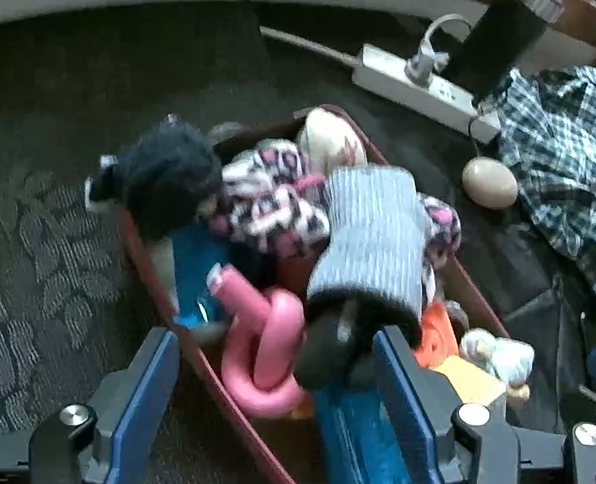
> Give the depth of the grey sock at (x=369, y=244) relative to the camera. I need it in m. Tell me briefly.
Around 0.164 meters.
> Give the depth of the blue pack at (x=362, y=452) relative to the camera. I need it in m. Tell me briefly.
Around 0.175 meters.
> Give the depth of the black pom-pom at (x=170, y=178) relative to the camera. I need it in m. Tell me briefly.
Around 0.169 meters.
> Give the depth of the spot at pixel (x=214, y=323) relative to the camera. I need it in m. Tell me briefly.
Around 0.189 meters.
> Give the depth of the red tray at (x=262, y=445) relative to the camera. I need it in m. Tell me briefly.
Around 0.174 meters.
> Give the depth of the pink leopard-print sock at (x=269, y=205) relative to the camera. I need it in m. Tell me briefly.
Around 0.188 meters.
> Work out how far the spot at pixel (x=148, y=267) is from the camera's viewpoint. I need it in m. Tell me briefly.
Roughly 0.212 meters.
